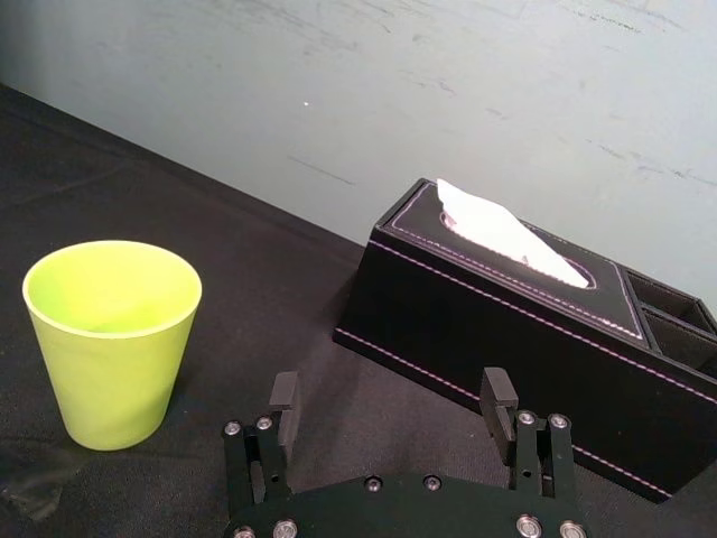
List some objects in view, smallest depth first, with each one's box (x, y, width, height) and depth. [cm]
1. yellow-green plastic cup: [22, 241, 180, 210], 21.1 cm
2. black leather tissue box: [334, 179, 383, 322], 24.4 cm
3. white tissue: [437, 179, 152, 109], 29.8 cm

